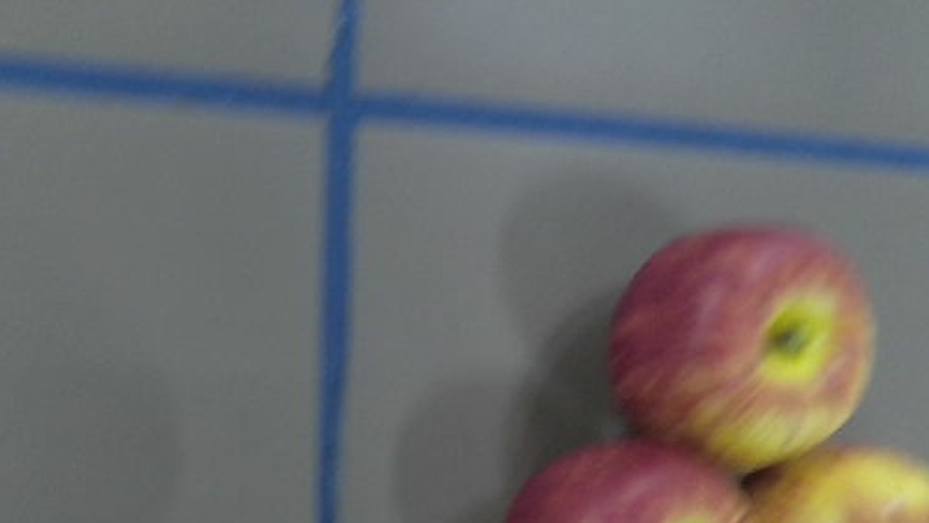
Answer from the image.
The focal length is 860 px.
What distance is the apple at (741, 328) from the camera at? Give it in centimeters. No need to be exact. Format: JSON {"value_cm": 23}
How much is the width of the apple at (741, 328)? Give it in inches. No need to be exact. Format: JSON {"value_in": 3}
